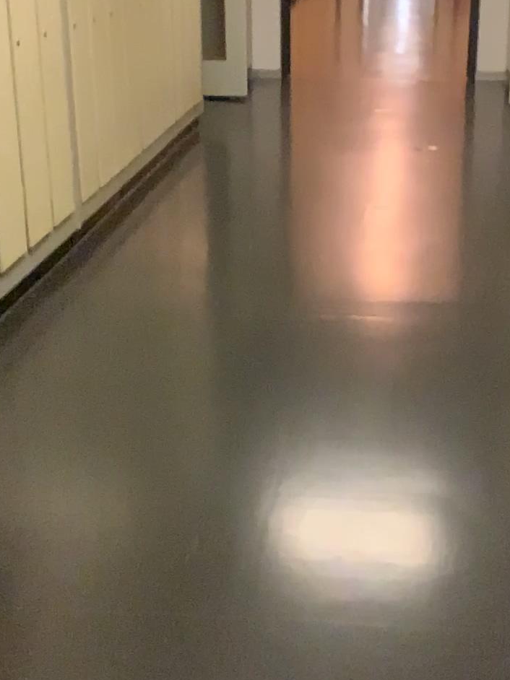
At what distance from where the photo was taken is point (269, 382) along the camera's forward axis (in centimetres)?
363

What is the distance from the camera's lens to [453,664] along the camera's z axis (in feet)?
7.46

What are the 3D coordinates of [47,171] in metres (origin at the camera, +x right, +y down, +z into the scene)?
(-0.84, -0.68, 4.62)

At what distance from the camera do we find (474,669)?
2257 millimetres

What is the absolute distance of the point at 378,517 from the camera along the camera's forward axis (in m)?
2.82

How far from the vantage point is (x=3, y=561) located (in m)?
2.67

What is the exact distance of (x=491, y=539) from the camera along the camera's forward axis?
272cm

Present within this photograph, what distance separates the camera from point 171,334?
4.04 meters

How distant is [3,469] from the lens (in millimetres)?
3103

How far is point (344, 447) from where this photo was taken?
319 centimetres

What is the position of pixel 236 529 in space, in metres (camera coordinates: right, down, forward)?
(-0.04, 0.46, 2.79)
